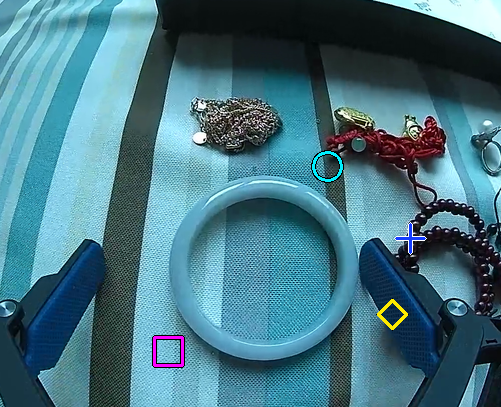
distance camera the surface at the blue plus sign ~111 millimetres
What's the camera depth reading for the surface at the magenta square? ~101 millimetres
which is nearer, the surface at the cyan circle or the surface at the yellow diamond The surface at the yellow diamond
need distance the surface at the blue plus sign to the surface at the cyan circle ~47 millimetres
